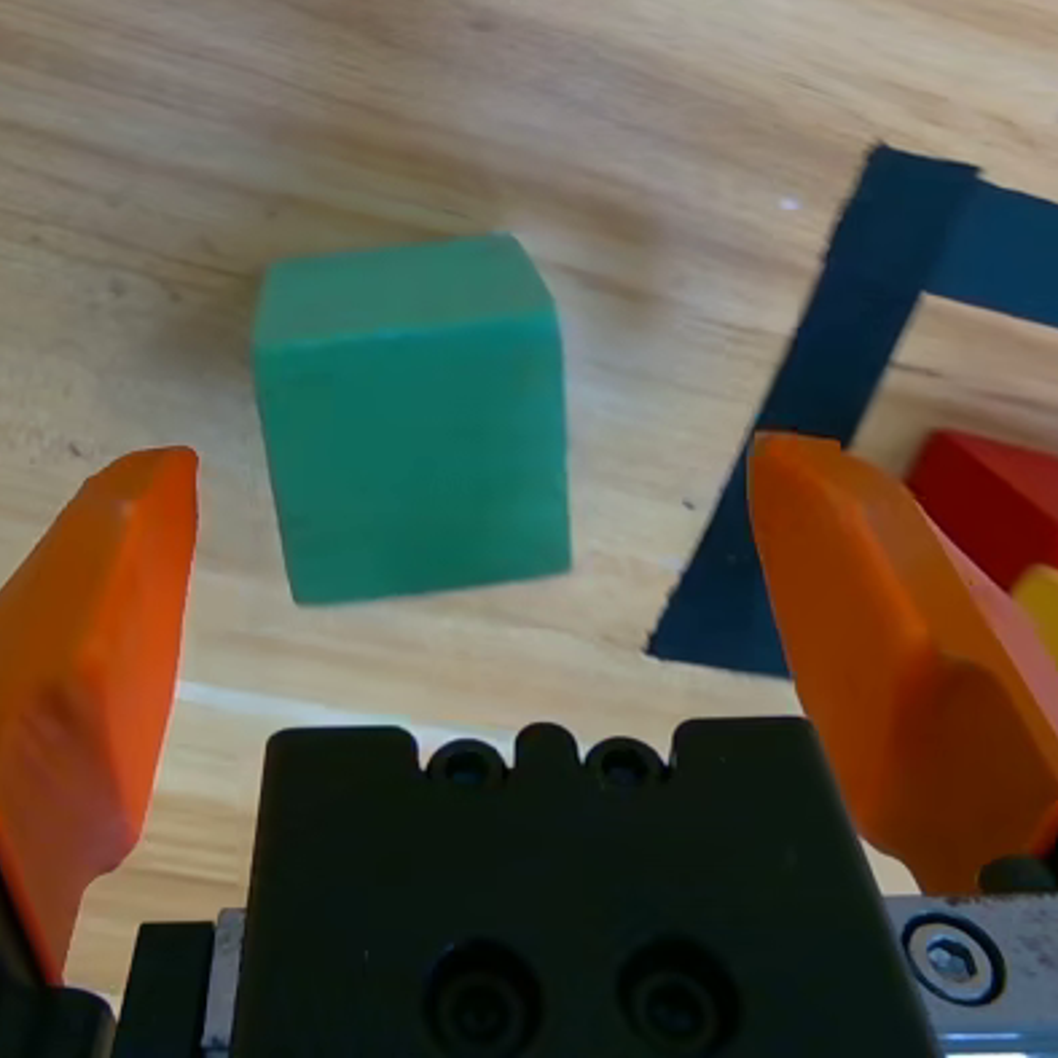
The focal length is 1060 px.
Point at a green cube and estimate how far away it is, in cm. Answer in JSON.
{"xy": [412, 417], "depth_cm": 13.9}
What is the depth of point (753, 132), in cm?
16.7
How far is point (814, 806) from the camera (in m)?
0.07
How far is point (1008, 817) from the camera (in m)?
0.09
